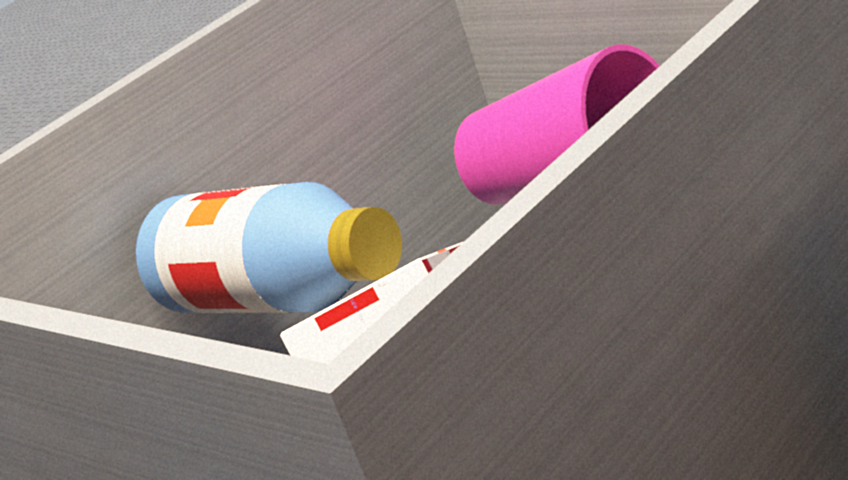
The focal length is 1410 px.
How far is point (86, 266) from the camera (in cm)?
64.2
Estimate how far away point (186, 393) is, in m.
0.406
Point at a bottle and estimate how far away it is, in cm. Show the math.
Position in the image: (263, 249)
Edges: (267, 186), (270, 311)
Apparent size = sqrt((270 - 267)**2 + (311 - 186)**2) = 125 px
Actual size ~ 5.3 cm
Depth = focal length * actual size / apparent size = 1410 * 5.3 / 125 = 59.8 cm
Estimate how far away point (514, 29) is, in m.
0.794
